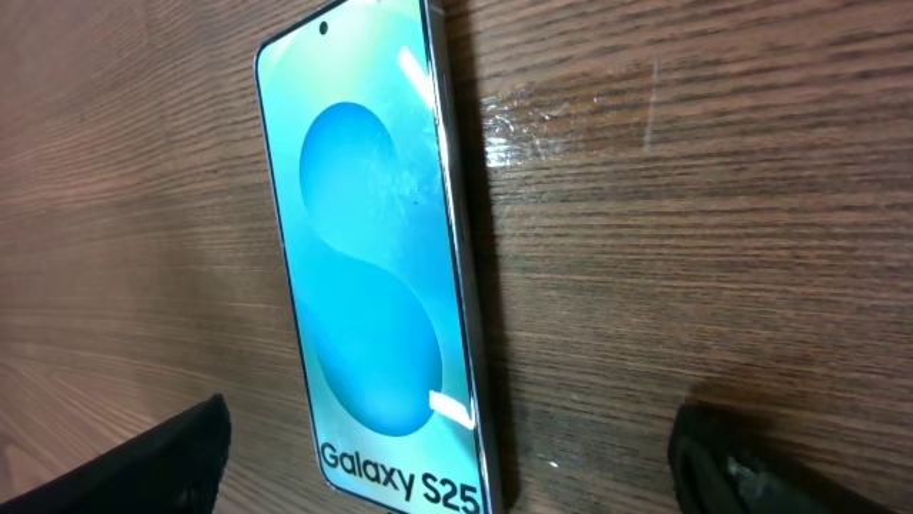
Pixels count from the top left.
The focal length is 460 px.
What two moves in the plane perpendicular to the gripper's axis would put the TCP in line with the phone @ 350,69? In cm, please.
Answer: left by 2.7 cm / up by 6.5 cm
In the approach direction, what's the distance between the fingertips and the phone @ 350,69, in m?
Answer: approx. 0.058 m
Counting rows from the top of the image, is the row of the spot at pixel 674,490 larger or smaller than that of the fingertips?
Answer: larger
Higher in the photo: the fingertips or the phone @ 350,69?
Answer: the phone @ 350,69
